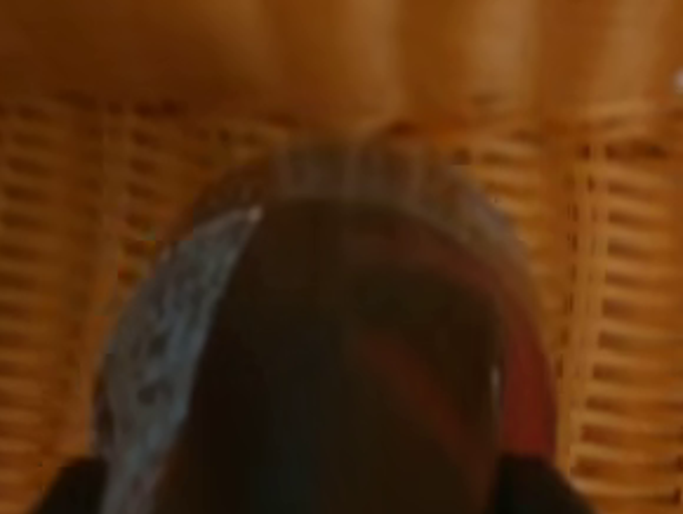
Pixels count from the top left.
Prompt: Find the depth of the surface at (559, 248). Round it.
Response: ~10in.

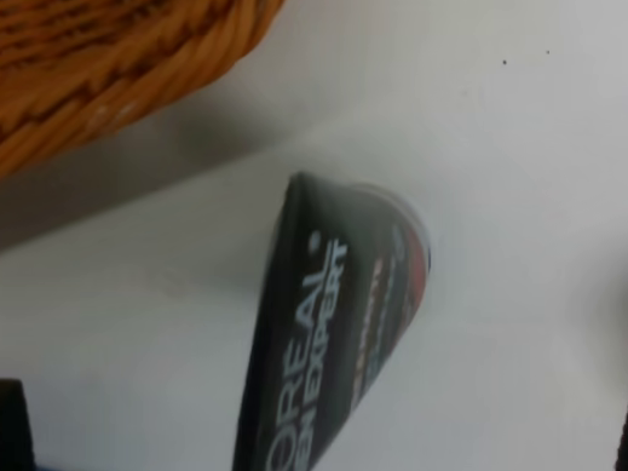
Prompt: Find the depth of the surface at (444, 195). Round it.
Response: ~9in.

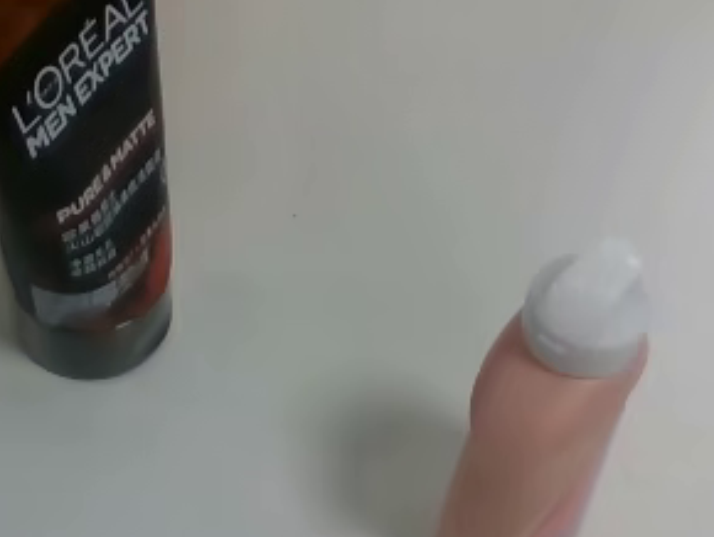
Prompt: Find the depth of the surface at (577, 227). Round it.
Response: ~20in.

